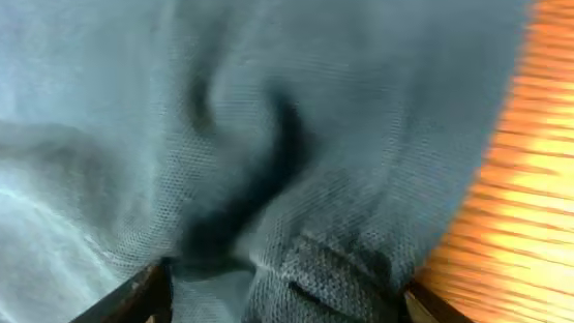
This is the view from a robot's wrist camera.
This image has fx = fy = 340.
Pixel (250, 49) lies at roughly 88 mm from the camera.
The camera's distance to pixel (567, 104) comes out to 73 mm.
Along the camera's viewing axis, pixel (321, 95) is 84 mm out.
The distance between the lens and pixel (126, 163) is 111 mm.
Relative to the camera, pixel (359, 80) sits at a depth of 80 mm.
Relative to the camera, pixel (122, 137) sits at a depth of 112 mm.
The camera sees pixel (40, 270) at a depth of 134 mm.
